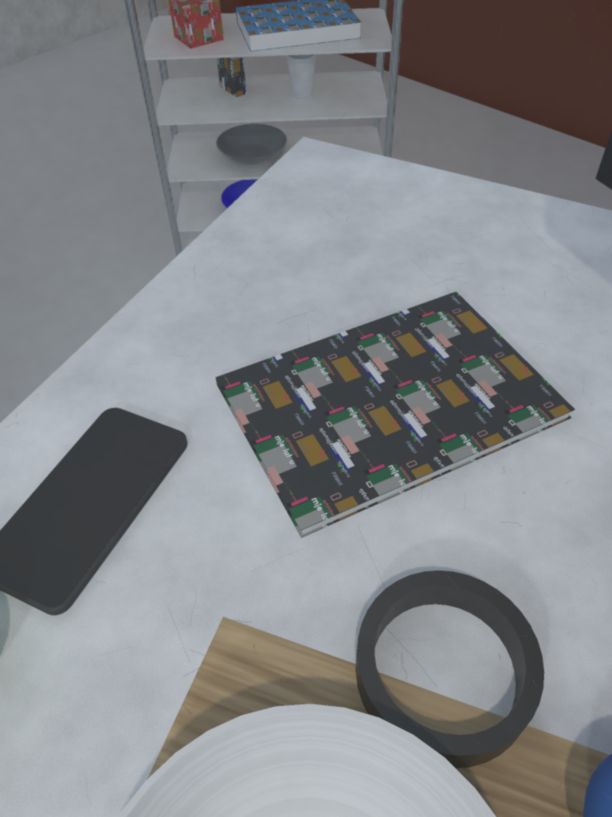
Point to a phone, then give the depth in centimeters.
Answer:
(84, 508), 42.3 centimeters

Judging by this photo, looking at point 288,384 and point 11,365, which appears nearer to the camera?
point 288,384

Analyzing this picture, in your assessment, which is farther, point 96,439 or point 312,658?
point 96,439

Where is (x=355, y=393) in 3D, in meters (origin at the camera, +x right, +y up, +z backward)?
(0.035, 0.011, -0.479)

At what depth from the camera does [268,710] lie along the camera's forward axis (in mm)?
296

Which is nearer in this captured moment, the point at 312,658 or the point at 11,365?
the point at 312,658

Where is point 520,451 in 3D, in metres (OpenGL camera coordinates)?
(0.146, -0.029, -0.455)

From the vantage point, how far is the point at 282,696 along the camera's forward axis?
35.3 cm

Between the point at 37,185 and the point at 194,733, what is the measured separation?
222.3cm

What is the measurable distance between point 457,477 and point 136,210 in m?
1.887

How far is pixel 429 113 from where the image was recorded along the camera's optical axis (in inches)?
97.10

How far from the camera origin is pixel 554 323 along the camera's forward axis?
0.537 meters

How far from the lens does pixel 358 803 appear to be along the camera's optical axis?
0.306 meters

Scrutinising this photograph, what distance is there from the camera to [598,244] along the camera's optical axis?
0.605m

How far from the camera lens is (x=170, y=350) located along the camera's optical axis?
527 mm

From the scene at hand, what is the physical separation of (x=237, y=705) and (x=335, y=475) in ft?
0.493

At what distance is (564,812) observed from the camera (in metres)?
0.316

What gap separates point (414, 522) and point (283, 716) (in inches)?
6.30
